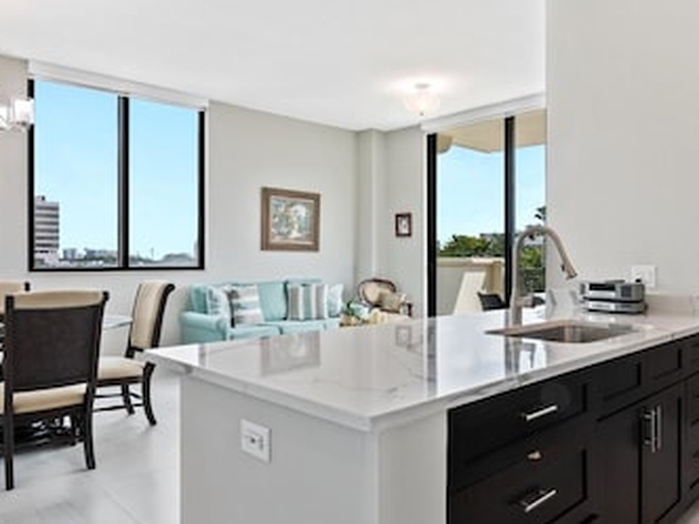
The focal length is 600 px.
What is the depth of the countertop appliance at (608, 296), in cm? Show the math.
Opposite edges: (579, 296), (646, 296)
Actual size ~ 31.8 cm
Size in the image = 646 - 579 = 67 px
Distance = focal length * actual size / size in the image = 600 * 31.8 / 67 = 284.8 cm
